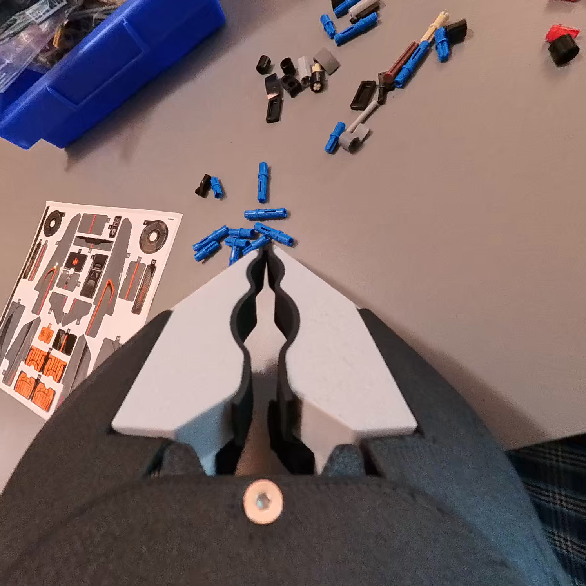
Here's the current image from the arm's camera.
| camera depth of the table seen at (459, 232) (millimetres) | 136 |
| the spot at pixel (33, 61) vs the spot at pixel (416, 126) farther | spot at pixel (33, 61) |
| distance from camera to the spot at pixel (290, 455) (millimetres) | 136 |
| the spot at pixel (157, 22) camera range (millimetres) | 200 |
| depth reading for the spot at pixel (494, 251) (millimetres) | 129 |
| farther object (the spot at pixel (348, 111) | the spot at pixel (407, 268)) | spot at pixel (348, 111) |
